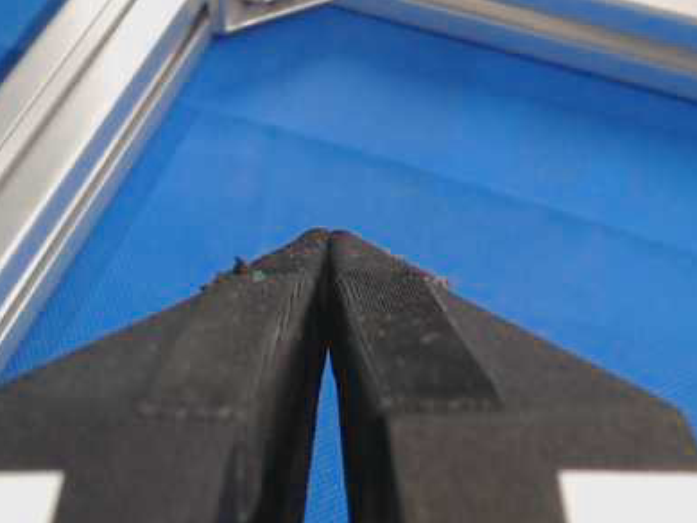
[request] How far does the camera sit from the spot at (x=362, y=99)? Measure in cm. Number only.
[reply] 30.8
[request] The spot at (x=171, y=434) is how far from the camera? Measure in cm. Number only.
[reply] 7.6
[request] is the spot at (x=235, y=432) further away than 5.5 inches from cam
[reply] No
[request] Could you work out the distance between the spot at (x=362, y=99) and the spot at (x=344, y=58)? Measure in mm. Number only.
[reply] 17
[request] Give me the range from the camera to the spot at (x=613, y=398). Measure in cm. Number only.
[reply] 8.2
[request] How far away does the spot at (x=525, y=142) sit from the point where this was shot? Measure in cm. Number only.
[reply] 30.1
